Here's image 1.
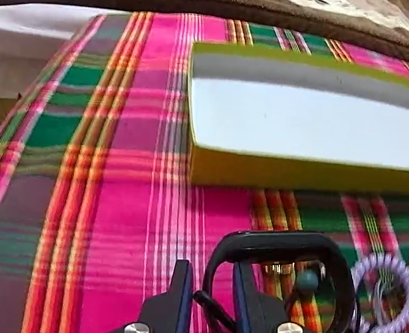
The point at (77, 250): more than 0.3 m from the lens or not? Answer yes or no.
no
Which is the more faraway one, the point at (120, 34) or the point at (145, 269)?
point at (120, 34)
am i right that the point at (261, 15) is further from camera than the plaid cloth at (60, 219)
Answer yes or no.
yes
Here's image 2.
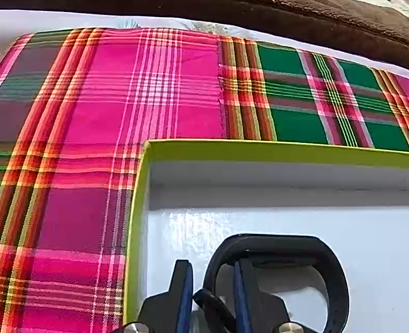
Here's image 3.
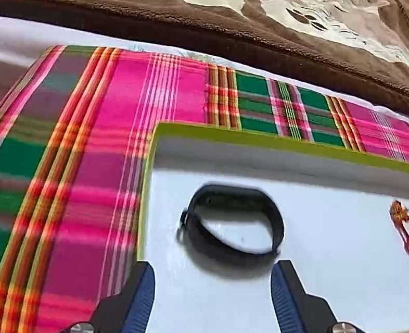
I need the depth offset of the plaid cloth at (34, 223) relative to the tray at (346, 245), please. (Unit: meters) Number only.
-0.042
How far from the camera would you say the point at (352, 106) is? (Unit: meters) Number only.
0.366
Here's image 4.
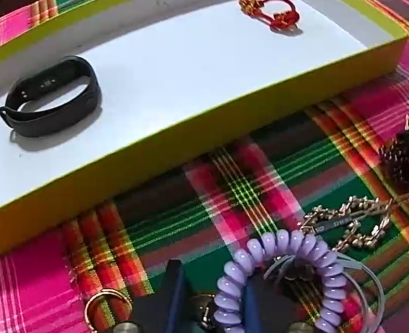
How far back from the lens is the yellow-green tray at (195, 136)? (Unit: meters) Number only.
0.142
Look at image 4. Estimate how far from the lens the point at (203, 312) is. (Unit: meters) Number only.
0.114
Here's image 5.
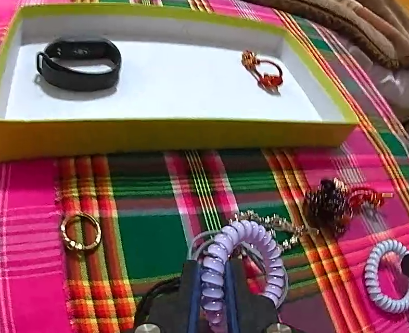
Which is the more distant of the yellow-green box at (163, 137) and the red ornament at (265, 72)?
red ornament
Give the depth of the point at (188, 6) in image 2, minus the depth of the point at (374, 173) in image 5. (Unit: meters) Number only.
0.072
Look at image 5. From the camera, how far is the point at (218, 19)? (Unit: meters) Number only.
0.302
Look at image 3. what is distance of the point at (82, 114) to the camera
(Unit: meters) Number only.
0.252
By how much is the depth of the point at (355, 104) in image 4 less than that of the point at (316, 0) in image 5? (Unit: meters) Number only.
0.424
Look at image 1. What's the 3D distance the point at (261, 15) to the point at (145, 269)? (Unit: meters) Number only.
0.494
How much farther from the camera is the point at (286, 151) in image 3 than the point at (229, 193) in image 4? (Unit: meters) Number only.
0.096
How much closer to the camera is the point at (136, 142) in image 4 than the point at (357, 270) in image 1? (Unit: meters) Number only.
0.034
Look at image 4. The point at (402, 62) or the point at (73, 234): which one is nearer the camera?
point at (73, 234)
